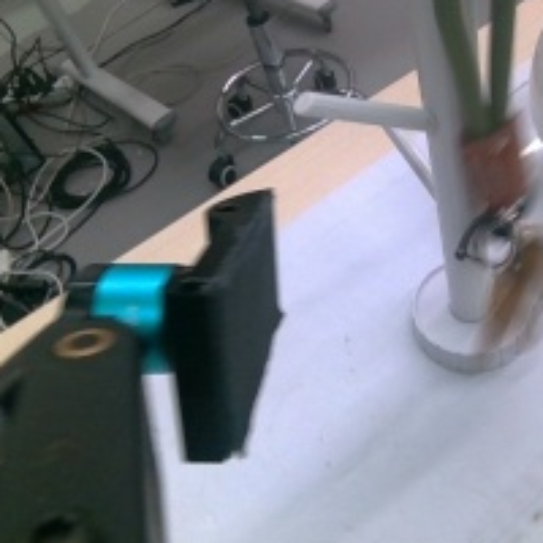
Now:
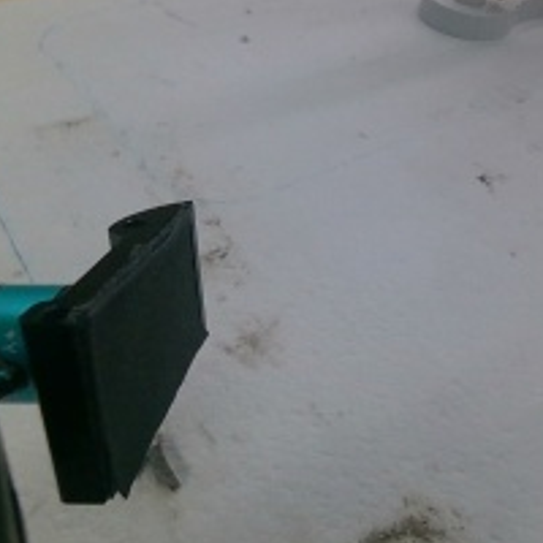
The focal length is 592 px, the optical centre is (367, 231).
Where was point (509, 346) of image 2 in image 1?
out of view
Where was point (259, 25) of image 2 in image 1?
hidden
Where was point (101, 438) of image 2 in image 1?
on the gripper
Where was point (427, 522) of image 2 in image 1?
out of view
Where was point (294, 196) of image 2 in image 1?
out of view
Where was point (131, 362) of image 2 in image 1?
on the gripper
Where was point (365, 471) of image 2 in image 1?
out of view
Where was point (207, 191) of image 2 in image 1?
out of view
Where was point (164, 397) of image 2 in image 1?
on the gripper
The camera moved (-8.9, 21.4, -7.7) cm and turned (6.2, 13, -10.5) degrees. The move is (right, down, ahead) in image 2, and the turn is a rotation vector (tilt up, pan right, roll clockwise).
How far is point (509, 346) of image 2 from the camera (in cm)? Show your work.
Same point in image 1: out of view, so can't triangulate
Depth ~ 19.1 cm
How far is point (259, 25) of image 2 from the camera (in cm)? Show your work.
Same point in image 1: hidden, so can't triangulate
Depth ~ 33.0 cm
